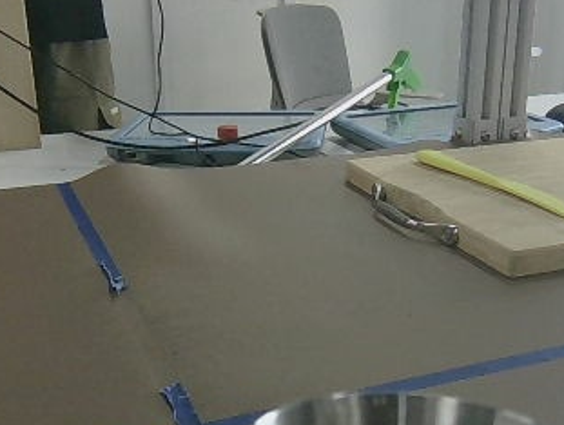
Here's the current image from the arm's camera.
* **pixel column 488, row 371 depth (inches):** 15.0
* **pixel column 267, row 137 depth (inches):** 46.1
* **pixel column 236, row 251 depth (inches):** 21.2
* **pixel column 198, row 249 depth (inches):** 21.4
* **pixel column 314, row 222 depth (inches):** 23.3
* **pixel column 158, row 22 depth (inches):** 101.5
